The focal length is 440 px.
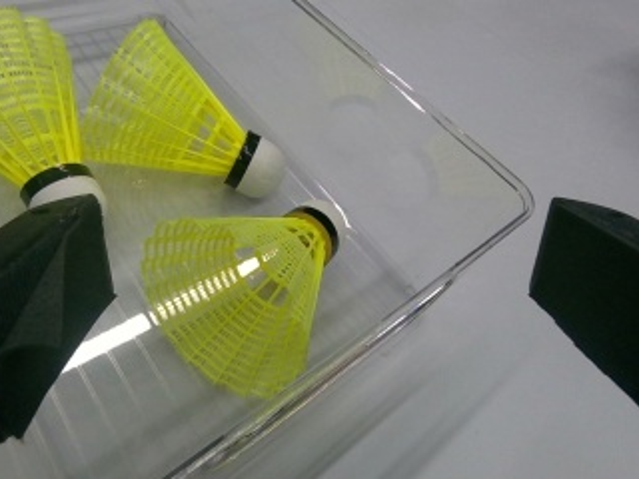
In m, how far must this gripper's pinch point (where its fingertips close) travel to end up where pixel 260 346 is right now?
0.071

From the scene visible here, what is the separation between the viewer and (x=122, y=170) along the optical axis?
202 millimetres

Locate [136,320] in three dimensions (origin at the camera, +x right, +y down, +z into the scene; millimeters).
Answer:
(-70, 31, 164)

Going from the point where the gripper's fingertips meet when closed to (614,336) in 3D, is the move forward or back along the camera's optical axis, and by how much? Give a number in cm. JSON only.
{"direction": "back", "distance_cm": 3.4}

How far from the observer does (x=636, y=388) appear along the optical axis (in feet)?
0.230

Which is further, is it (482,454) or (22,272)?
(482,454)

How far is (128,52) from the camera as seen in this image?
0.166 metres

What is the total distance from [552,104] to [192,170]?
0.289m

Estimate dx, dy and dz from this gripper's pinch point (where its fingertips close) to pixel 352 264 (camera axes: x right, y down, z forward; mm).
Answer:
(15, 16, 97)

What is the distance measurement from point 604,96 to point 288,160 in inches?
11.78

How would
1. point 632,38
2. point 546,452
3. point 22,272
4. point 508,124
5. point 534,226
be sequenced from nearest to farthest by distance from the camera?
point 22,272 → point 546,452 → point 534,226 → point 508,124 → point 632,38

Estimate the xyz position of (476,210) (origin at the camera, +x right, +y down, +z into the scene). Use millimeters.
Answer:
(88, -16, 249)

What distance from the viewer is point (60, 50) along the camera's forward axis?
16.8 cm

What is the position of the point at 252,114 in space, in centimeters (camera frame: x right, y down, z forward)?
(-3.9, -7.2, 24.8)

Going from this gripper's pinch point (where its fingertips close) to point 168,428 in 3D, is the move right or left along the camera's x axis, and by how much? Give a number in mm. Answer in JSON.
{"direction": "left", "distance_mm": 51}

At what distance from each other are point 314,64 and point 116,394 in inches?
9.25

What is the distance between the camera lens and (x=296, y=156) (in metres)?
0.237

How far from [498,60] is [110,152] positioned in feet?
1.041

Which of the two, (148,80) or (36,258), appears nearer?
(36,258)

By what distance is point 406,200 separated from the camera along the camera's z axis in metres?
0.239

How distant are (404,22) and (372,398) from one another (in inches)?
12.21

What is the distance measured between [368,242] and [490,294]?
0.065 metres

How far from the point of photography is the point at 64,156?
161 millimetres

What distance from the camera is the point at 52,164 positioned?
0.512ft

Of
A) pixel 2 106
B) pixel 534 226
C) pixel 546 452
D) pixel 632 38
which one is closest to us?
pixel 2 106

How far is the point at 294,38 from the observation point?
305mm

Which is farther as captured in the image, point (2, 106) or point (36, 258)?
point (2, 106)
